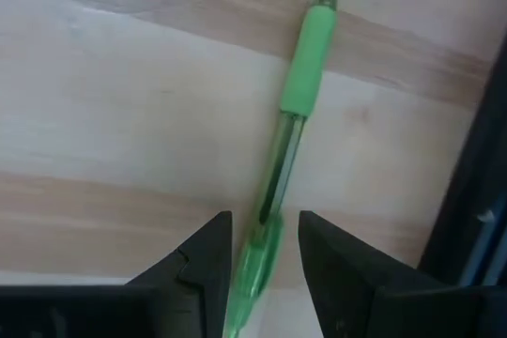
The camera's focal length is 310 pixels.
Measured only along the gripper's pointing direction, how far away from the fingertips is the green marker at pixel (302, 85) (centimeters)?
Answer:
About 1.0 centimeters
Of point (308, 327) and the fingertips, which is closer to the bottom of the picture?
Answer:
Point (308, 327)
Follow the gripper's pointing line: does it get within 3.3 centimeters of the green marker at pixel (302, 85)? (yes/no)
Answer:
No
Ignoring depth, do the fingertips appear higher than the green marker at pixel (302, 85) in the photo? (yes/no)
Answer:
No
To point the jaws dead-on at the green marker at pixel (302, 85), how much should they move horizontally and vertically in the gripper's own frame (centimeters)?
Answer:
1.1 centimeters right, 4.6 centimeters up
